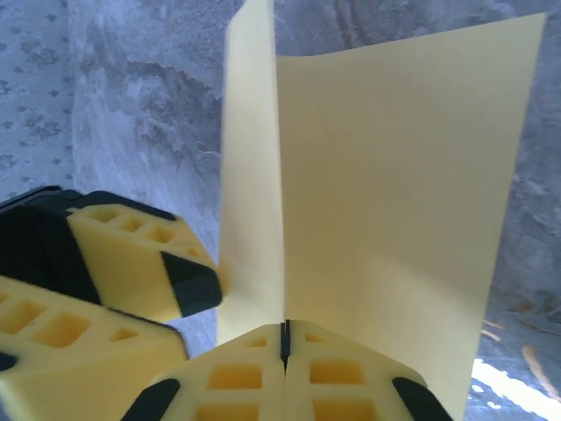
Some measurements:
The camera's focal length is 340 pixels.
The forward offset of the paper at 398,133 from the gripper's fingertips along the approach axis is 1.8 inches.
Aligning the TCP with the paper at 398,133 requires a shift to the right.
